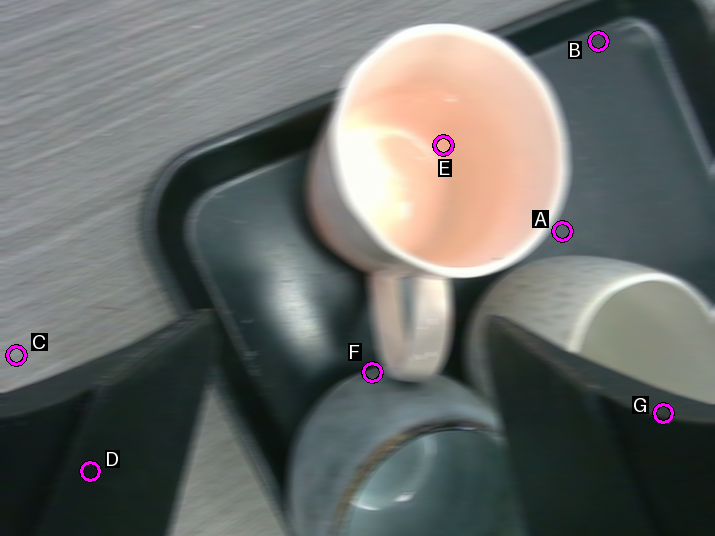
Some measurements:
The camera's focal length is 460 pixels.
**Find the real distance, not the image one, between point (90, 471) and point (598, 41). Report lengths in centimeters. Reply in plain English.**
Straight line: 32.8 cm.

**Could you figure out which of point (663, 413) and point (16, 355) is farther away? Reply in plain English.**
Looks like point (16, 355).

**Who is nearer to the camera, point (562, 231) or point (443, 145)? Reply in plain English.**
Point (443, 145), I think.

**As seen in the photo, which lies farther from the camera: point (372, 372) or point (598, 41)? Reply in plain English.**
I think point (598, 41).

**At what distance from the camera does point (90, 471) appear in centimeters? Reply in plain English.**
7.8 cm or so.

